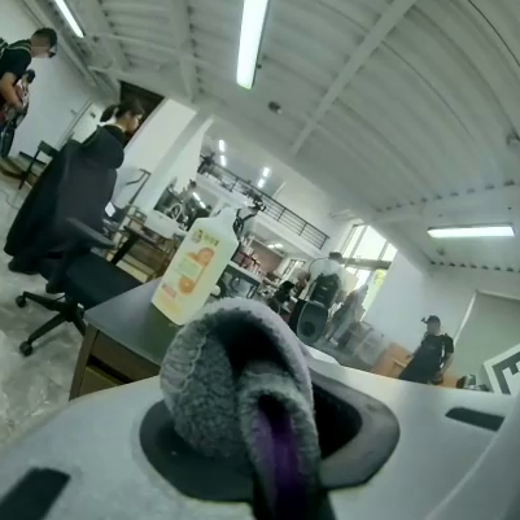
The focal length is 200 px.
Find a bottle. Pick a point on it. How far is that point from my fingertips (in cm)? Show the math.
Where the fingertips would meet: at (272, 350), depth ≈ 11.0 cm
Bottle: at (206, 250), depth ≈ 39.5 cm
Forward = object depth - fingertip depth = 39.5 - 11.0 = 28.5 cm
Right of the fingertips ≈ -11.6 cm
Down from the fingertips ≈ -7.2 cm
Total distance = √(forward² + right² + down²) = √(28.5² + (-11.6)² + (-7.2)²) = 31.6 cm
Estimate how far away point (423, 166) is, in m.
1.829
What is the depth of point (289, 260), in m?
5.625
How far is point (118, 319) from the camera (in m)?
0.287
